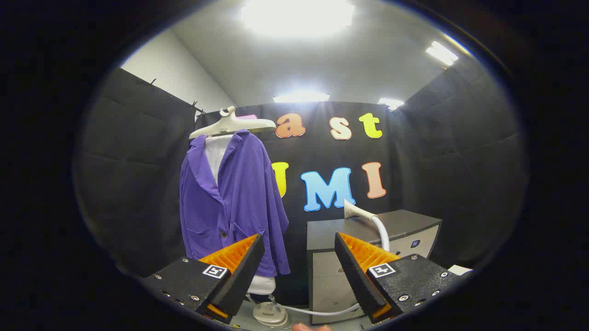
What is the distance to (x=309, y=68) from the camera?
6.924ft

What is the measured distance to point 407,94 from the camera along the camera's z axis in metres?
2.391

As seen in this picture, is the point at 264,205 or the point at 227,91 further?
the point at 227,91

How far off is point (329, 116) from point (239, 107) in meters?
0.785

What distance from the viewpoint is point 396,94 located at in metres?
2.495

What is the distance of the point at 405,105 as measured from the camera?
885 millimetres

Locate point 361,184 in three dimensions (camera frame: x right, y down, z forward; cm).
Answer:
(45.6, 10.9, 102.2)

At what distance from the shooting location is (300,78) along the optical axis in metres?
2.437

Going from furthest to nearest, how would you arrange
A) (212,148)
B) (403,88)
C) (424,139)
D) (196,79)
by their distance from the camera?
(403,88)
(196,79)
(424,139)
(212,148)

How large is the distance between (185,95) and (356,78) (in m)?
2.978

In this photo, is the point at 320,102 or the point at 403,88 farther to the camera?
the point at 403,88

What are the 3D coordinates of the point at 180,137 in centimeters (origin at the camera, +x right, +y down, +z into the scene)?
(-98.7, -32.9, 94.9)

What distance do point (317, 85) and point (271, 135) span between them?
2416 mm

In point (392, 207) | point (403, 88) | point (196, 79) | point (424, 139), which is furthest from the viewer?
point (403, 88)

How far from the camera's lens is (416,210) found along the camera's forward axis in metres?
0.818

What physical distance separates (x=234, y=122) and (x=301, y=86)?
112.83 inches

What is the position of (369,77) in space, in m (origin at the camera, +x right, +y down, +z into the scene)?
(1.402, -2.121, 2.156)

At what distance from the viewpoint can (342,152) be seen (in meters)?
1.072

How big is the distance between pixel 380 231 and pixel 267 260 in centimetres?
36.1

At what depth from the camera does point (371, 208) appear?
0.984 metres

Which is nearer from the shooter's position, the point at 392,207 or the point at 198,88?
the point at 392,207

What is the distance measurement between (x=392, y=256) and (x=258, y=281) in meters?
0.472

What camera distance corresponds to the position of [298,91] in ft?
9.442
